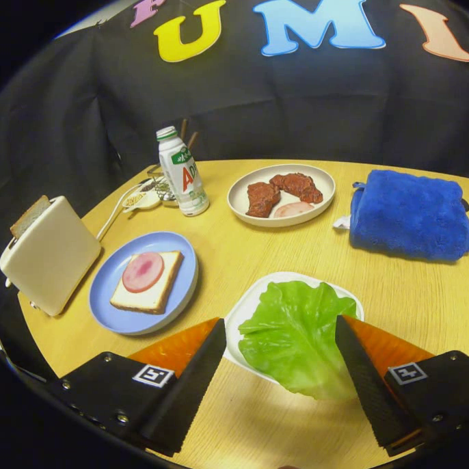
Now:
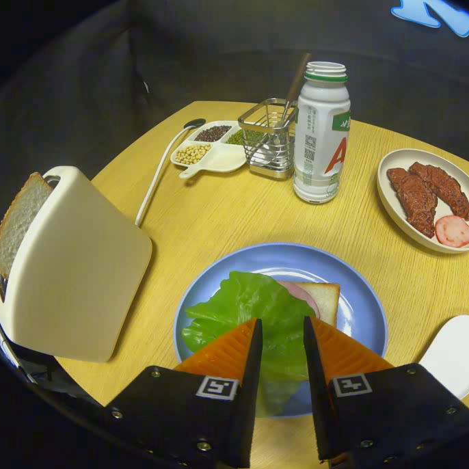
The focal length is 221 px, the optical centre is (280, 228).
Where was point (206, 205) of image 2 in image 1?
[135, 227]
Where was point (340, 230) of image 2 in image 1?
[201, 228]
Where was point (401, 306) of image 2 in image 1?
[228, 267]
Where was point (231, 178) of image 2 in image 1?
[152, 211]
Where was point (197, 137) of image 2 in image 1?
[141, 189]
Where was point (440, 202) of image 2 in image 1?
[287, 195]
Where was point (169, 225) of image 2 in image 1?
[114, 240]
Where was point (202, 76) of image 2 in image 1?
[150, 144]
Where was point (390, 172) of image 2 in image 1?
[249, 186]
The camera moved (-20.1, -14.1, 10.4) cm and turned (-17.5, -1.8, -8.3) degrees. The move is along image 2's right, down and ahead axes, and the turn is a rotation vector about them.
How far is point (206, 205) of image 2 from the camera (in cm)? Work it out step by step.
In image 1: (135, 227)
Lens distortion: too large to triangulate
Estimated depth ~ 30.8 cm
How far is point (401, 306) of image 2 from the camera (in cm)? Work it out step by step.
In image 1: (228, 267)
Lens distortion: too large to triangulate
Estimated depth ~ 20.4 cm
